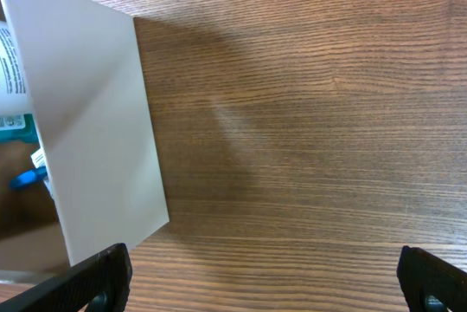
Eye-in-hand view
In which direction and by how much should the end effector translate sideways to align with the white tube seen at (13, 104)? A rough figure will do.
15 cm left
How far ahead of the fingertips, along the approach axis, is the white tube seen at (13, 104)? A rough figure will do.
9 cm
